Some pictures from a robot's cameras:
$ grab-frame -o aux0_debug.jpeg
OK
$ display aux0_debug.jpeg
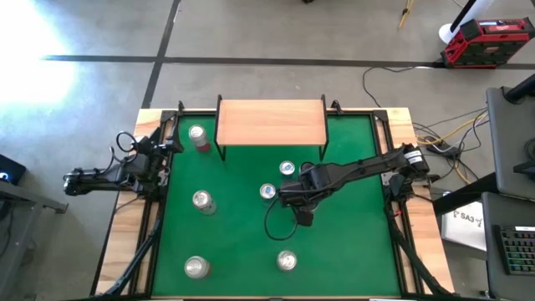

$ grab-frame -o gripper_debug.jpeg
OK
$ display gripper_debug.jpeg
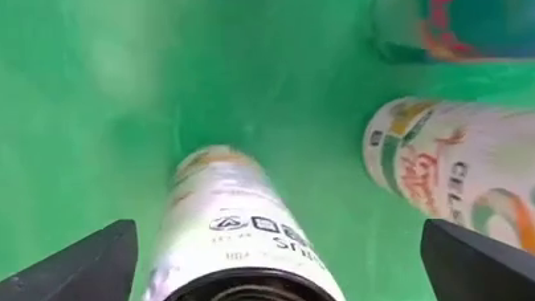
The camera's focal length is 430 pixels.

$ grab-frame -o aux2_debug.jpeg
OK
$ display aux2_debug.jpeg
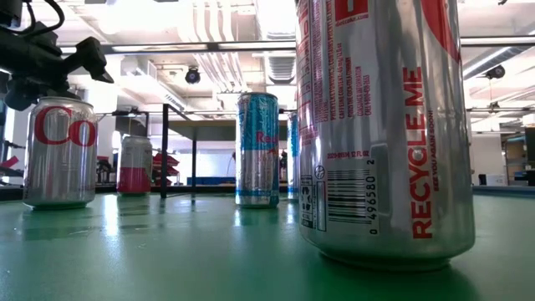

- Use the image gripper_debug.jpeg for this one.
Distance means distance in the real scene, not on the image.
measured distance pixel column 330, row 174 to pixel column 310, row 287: 16.7 cm
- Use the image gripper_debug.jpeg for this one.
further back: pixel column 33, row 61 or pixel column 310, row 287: Pixel column 33, row 61
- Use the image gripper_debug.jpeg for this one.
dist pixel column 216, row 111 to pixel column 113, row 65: 6.1 cm
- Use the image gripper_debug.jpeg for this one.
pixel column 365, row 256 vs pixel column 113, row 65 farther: Pixel column 365, row 256
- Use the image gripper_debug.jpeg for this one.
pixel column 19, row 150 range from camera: 23.0 cm
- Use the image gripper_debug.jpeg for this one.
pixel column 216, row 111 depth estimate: 24.4 cm
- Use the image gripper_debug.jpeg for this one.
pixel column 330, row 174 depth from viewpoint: 26.0 cm
